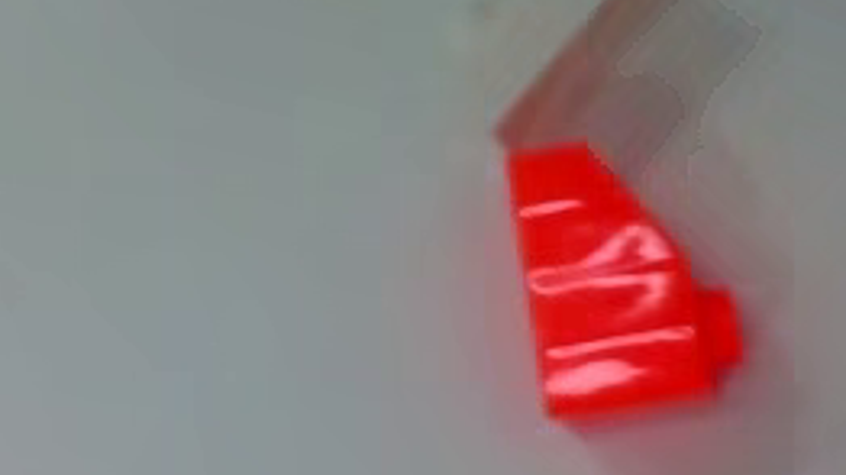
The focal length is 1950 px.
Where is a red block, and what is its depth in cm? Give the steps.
Location: (628, 334)
Edges: (609, 169), (648, 405)
Span in the image = √((648 - 609)² + (405 - 169)²) = 239 px
Actual span ≈ 2.9 cm
Distance = focal length × actual span / span in the image = 1950 × 2.9 / 239 = 23.7 cm
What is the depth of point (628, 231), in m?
0.234
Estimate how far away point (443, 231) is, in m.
0.251
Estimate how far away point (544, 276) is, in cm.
23.6
